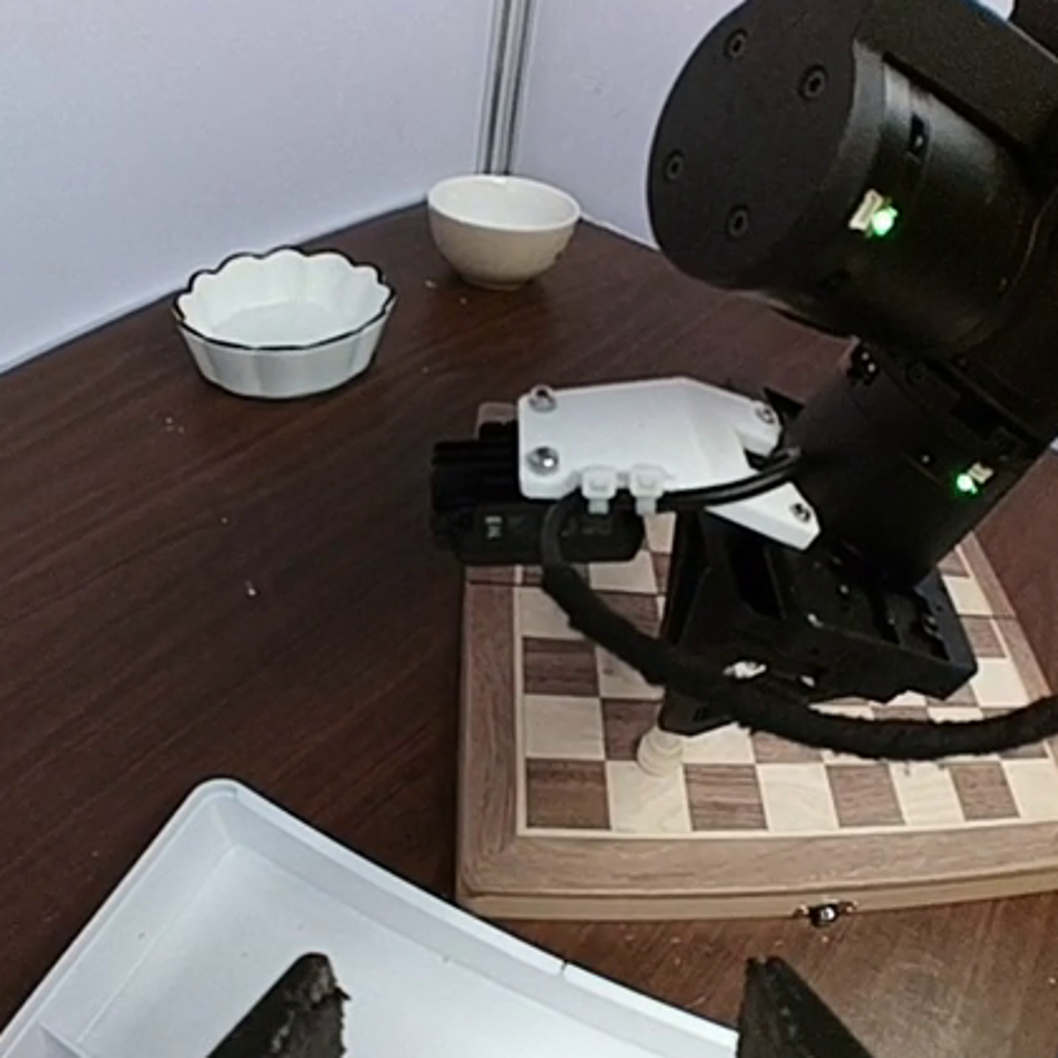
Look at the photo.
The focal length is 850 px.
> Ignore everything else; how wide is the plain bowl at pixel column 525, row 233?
104 millimetres.
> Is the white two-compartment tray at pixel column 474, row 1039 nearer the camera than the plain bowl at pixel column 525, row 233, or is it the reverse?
The white two-compartment tray.
